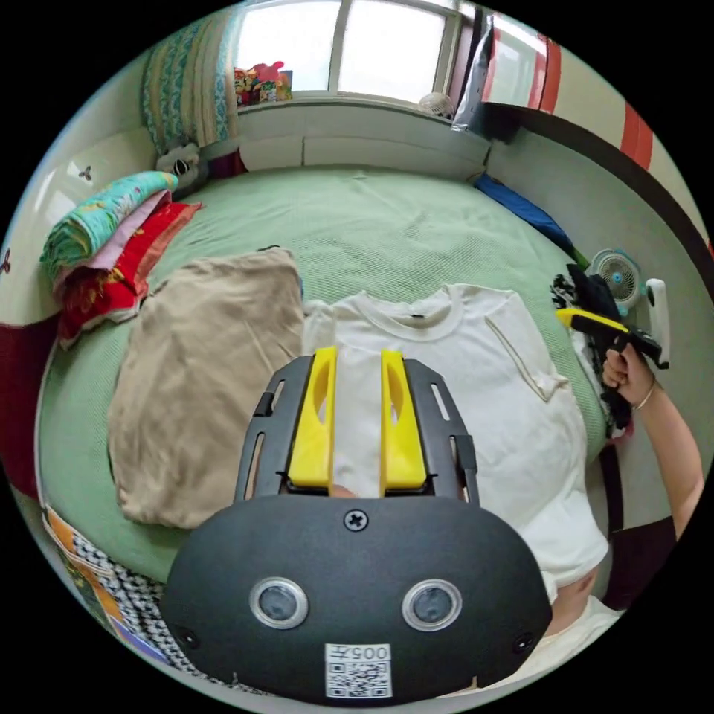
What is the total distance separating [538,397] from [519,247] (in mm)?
575

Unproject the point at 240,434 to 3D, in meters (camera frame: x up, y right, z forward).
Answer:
(-0.069, -0.116, 0.176)

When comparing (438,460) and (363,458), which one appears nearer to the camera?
(438,460)

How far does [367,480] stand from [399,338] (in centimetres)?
18.6

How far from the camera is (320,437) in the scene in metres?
0.074

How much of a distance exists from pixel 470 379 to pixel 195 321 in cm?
35.3

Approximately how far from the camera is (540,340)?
31.0 centimetres

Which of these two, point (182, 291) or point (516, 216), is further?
point (516, 216)

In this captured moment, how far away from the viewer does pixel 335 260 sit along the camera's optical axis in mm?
361

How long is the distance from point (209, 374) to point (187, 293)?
0.387ft

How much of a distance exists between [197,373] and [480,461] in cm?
33.3

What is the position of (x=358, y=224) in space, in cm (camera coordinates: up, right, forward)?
(33.6, -0.5, 44.9)

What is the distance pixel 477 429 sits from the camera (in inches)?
9.37

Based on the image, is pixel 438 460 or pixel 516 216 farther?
pixel 516 216

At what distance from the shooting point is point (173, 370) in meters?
0.164

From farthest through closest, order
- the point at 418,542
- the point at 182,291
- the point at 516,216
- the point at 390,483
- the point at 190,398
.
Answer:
the point at 516,216 → the point at 182,291 → the point at 190,398 → the point at 390,483 → the point at 418,542

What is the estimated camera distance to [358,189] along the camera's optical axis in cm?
63.2

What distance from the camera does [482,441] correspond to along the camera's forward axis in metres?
0.230

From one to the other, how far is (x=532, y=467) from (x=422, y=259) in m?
0.417

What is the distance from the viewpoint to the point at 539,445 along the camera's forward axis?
224mm

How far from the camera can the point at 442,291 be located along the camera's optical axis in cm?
35.2

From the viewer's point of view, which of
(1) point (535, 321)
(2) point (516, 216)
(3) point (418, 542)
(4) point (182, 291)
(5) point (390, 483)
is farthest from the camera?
(2) point (516, 216)

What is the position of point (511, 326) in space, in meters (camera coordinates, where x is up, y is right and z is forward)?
(0.067, 0.275, 0.323)
